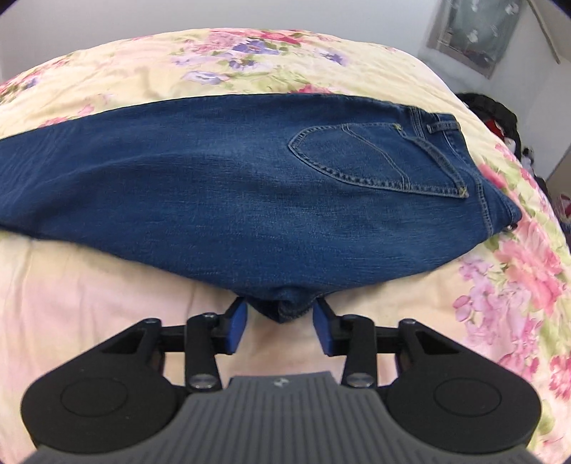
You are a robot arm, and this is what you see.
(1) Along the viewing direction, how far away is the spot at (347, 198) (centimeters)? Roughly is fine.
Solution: about 21 centimeters
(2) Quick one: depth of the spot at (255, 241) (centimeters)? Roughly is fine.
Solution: about 18 centimeters
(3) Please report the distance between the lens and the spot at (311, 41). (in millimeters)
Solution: about 573 millimeters
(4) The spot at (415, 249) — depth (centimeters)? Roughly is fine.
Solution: about 20 centimeters
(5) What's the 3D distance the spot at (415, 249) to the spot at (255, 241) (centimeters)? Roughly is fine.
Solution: about 13 centimeters
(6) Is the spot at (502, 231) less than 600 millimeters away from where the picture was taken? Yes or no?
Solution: yes
